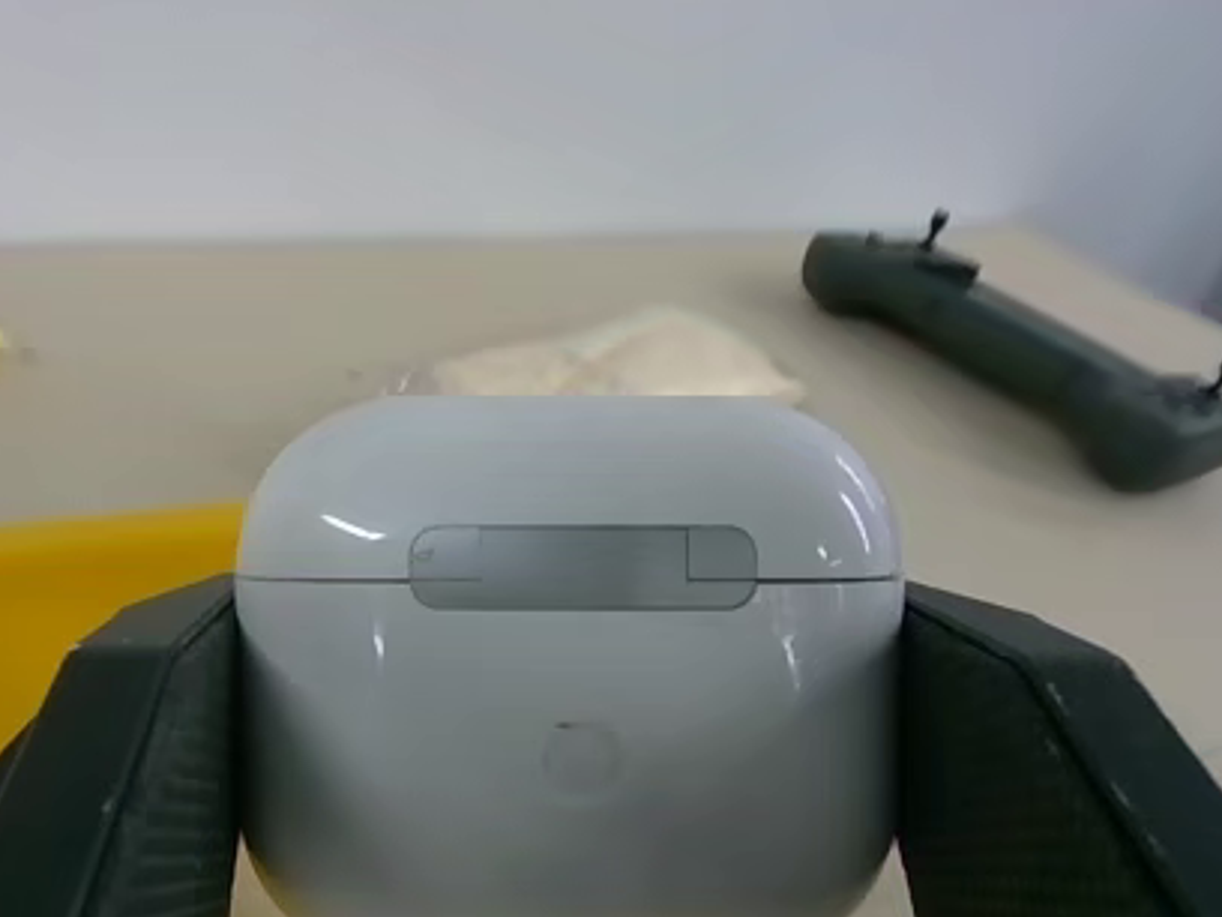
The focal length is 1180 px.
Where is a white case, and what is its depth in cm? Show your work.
Position in the image: (570, 681)
Edge pixels: (247, 681), (894, 681)
Size in the image = 894 − 247 = 647 px
Real size ≈ 4.9 cm
Distance from the camera = focal length × real size / size in the image = 1180 × 4.9 / 647 = 8.9 cm
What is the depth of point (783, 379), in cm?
52.1
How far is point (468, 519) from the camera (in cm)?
8.8
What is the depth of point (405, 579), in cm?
8.7
